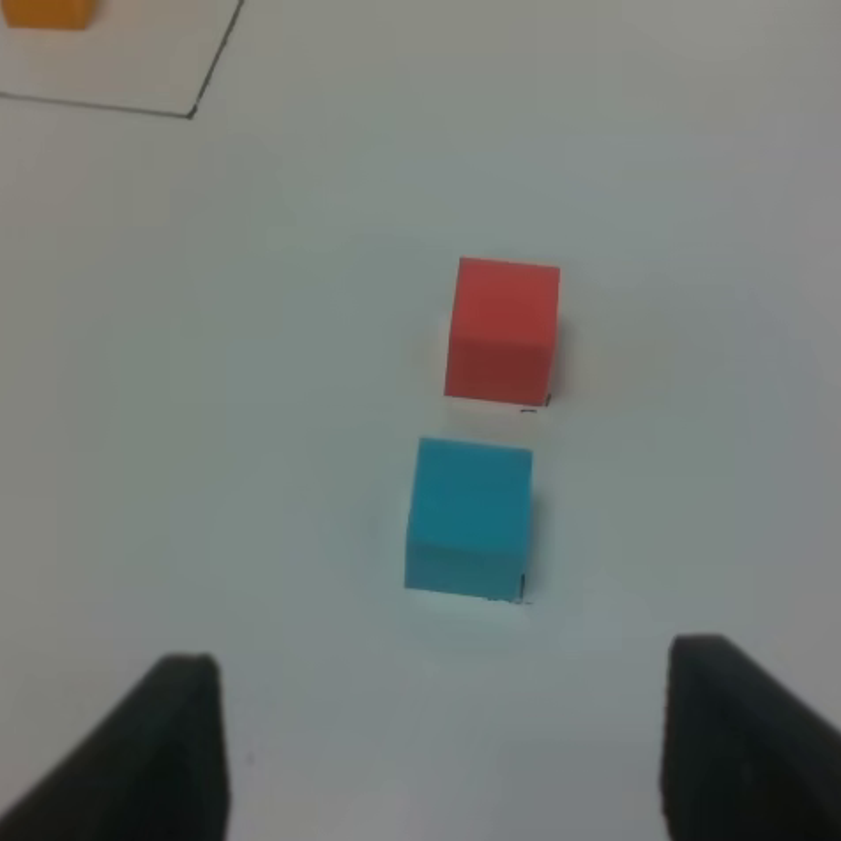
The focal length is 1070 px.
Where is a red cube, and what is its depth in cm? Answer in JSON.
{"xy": [504, 331], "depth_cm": 41.0}
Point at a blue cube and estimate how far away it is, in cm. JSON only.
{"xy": [469, 516], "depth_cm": 36.8}
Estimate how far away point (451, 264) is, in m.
0.48
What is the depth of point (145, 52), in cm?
56.2
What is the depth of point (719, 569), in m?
0.40
